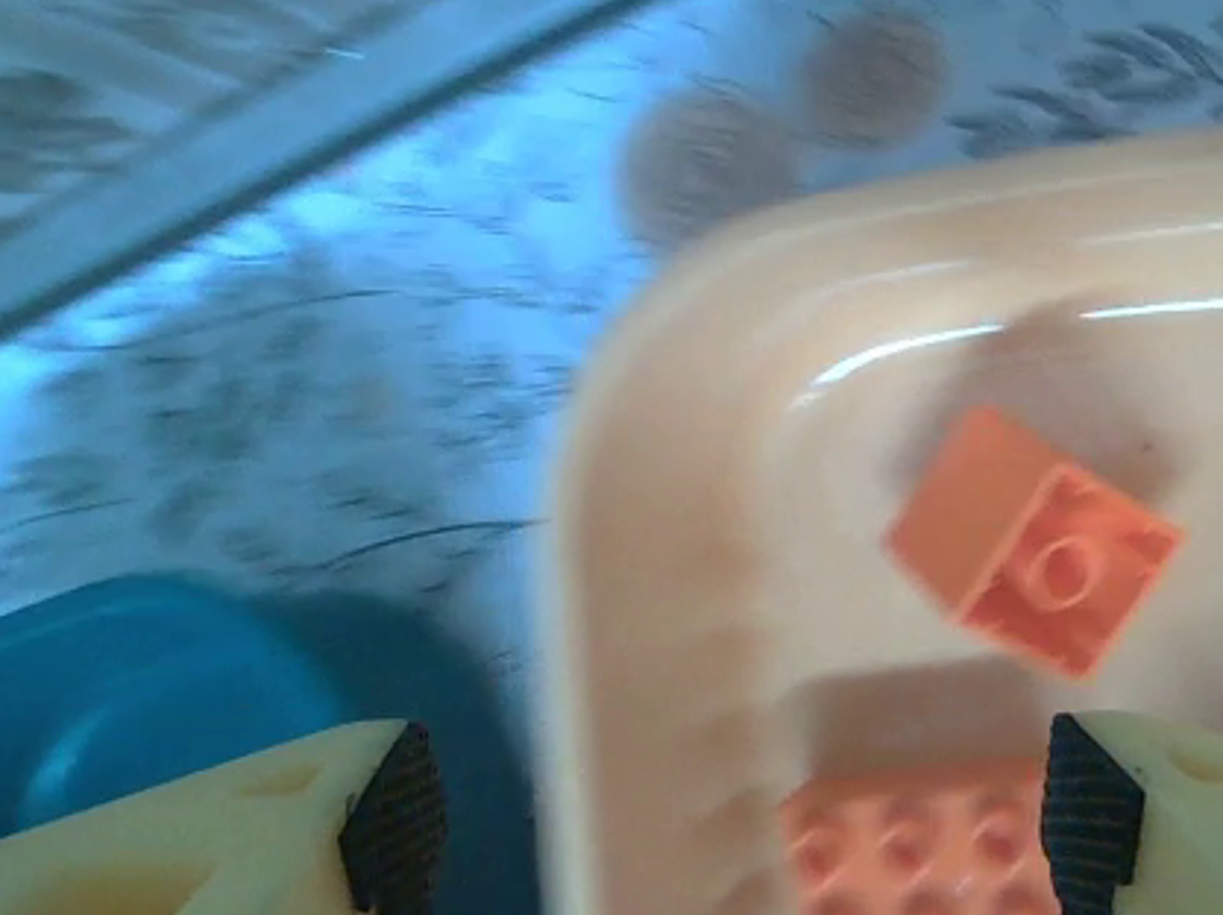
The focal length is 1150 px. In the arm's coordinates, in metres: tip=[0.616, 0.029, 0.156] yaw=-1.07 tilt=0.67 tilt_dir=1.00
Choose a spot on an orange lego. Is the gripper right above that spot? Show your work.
Orange lego: at (1030, 552)
Spot straight below the gripper: (955, 630)
Offset right in the picture ~ 0.011 m
Offset up in the picture ~ 0.012 m
Picture right, in the arm's axes = (cos(yaw), sin(yaw)) = (cos(-1.07), sin(-1.07)) = (0.480, -0.877)
Picture up, in the arm's axes = (-sin(yaw), cos(yaw)) = (0.877, 0.480)
Move = offset right * picture right + offset up * picture up = 0.011 * (0.480, -0.877) + 0.012 * (0.877, 0.480) = (0.016, -0.004) m
New position = tip + move = (0.616, 0.029) + (0.016, -0.004) = (0.632, 0.025) m
Distance to move = sqrt(0.016**2 + (-0.004)**2) = 0.016 m
Lined up (within 0.02 m)? 0.016 < 0.02, so yes
